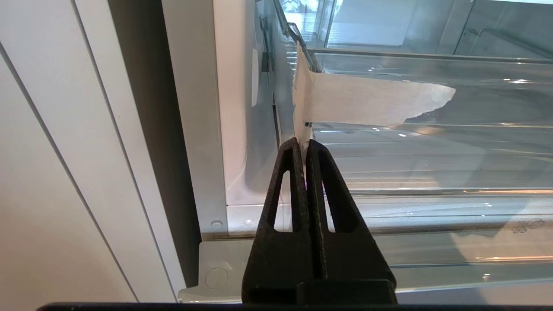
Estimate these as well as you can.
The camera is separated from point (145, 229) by 33 centimetres.
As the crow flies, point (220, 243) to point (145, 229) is 18 centimetres.
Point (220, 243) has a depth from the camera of 20 centimetres.
